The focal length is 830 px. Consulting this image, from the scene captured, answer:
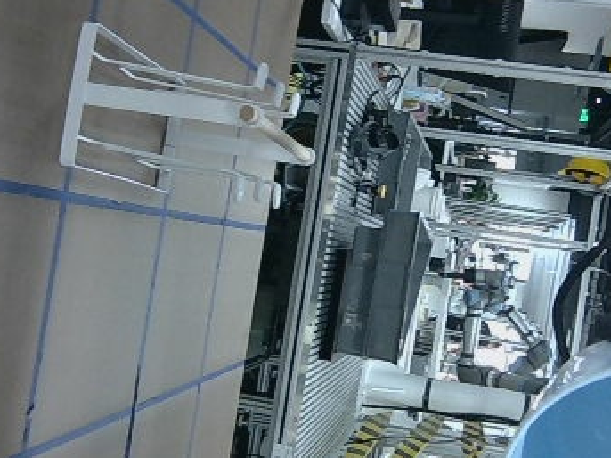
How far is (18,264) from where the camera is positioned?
71.4 centimetres

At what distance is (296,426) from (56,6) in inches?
57.82

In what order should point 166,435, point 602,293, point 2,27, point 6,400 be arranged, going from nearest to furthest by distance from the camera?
point 602,293
point 2,27
point 6,400
point 166,435

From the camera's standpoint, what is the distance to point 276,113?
0.890 meters

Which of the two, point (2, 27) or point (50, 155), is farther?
point (50, 155)

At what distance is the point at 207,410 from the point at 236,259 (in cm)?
24.1

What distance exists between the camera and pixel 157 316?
1.040 metres

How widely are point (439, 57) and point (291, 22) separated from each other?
671 millimetres

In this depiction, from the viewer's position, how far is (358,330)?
7.411ft

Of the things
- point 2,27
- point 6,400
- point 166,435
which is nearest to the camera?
point 2,27

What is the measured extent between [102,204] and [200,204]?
28.2 centimetres

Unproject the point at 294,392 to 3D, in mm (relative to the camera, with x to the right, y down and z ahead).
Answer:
(-25, 396, 1989)

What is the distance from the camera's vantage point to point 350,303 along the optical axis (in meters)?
2.240

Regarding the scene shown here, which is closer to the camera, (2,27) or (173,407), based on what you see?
(2,27)

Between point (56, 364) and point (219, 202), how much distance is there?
452 millimetres

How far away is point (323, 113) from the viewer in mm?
2021

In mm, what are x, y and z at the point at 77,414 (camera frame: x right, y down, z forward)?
(-235, 192, 865)

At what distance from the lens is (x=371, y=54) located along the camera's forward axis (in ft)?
6.614

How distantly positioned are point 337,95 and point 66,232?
1.305m

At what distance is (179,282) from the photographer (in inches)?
42.95

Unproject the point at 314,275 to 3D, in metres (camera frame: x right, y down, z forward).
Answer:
(0.022, 0.113, 2.015)

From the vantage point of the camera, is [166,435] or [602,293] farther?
[166,435]

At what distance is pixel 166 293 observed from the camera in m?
1.054
